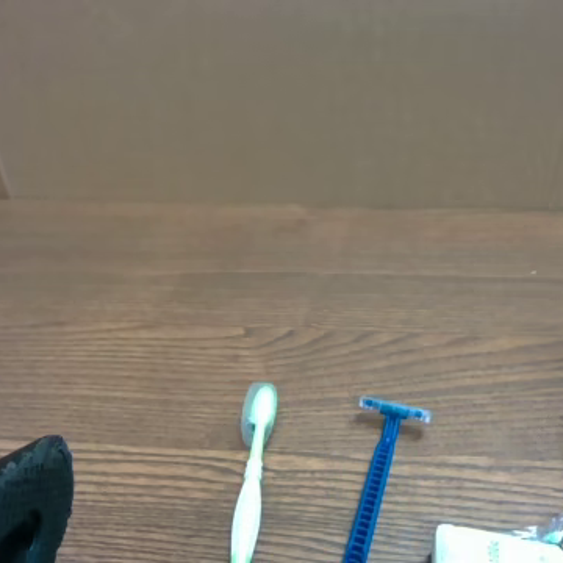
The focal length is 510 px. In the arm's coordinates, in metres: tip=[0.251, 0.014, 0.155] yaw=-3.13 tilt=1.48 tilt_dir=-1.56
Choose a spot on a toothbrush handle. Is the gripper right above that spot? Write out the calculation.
Toothbrush handle: at (249, 501)
Where the gripper would land: below the picture
Offset right in the picture ≈ -0.036 m
Offset up in the picture ≈ 0.098 m
Picture right, in the arm's axes = (cos(yaw), sin(yaw)) = (cos(-3.13), sin(-3.13)) = (-1.000, -0.012)
Picture up, in the arm's axes = (-sin(yaw), cos(yaw)) = (0.012, -1.000)
Move = offset right × picture right + offset up × picture up = -0.036 × (-1.000, -0.012) + 0.098 × (0.012, -1.000) = (0.037, -0.098) m
New position = tip + move = (0.251, 0.014) + (0.037, -0.098) = (0.288, -0.084) m
Distance to move = √(0.037² + (-0.098)²) = 0.105 m
Lined up (within 0.02 m)? 0.105 ≥ 0.02, so no
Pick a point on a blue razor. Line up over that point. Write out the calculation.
Blue razor: at (394, 412)
Where the gripper would land: below the picture
Offset right in the picture ≈ 0.045 m
Offset up in the picture ≈ 0.159 m
Picture right, in the arm's axes = (cos(yaw), sin(yaw)) = (cos(-3.13), sin(-3.13)) = (-1.000, -0.012)
Picture up, in the arm's axes = (-sin(yaw), cos(yaw)) = (0.012, -1.000)
Move = offset right × picture right + offset up × picture up = 0.045 × (-1.000, -0.012) + 0.159 × (0.012, -1.000) = (-0.043, -0.160) m
New position = tip + move = (0.251, 0.014) + (-0.043, -0.160) = (0.208, -0.146) m
Distance to move = √((-0.043)² + (-0.160)²) = 0.166 m
Lined up before the move (within 0.02 m)? 0.166 ≥ 0.02, so no
